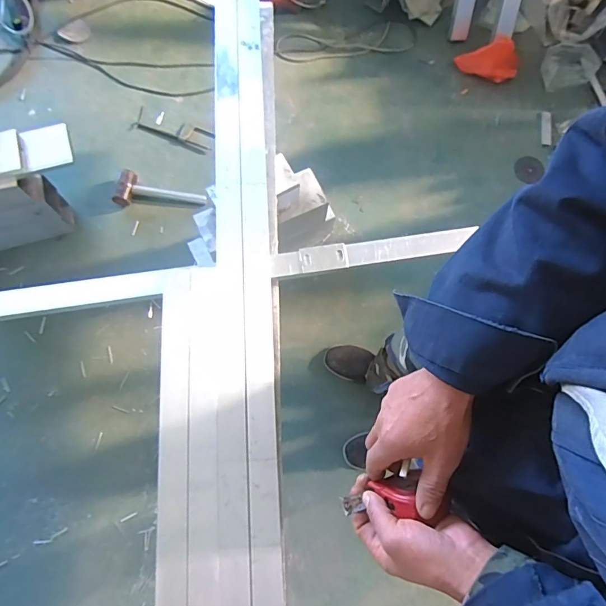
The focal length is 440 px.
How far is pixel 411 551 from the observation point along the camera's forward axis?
0.381 metres

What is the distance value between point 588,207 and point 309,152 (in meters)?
1.198

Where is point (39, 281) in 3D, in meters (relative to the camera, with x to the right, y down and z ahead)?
(-0.765, -0.063, 1.270)

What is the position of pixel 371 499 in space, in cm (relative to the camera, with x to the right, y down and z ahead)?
(6.9, 19.7, 43.8)

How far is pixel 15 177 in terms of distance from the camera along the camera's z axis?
1.046 m

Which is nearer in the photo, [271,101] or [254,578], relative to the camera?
[254,578]

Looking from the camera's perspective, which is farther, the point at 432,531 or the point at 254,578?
the point at 254,578

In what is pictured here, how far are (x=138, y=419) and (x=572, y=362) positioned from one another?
1.136 metres

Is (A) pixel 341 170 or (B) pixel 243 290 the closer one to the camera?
(B) pixel 243 290

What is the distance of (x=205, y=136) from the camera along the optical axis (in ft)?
4.596

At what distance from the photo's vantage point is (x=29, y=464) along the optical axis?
3.717 ft

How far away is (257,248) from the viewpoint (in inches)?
34.06

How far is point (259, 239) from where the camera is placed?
86.8 centimetres

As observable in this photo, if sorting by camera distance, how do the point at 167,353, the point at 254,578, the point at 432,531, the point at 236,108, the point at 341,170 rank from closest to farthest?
the point at 432,531 < the point at 254,578 < the point at 167,353 < the point at 236,108 < the point at 341,170

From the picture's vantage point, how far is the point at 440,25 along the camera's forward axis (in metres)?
1.560

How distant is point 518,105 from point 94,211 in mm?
1433

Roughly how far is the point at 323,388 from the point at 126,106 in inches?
43.79

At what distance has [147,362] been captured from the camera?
1.233 meters

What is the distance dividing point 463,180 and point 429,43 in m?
0.538

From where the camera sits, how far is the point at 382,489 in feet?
1.458

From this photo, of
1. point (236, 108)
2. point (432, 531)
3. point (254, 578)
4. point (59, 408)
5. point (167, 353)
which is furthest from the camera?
point (59, 408)

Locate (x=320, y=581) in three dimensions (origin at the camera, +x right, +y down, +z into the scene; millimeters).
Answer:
(43, 708, 1113)

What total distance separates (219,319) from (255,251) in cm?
15.5
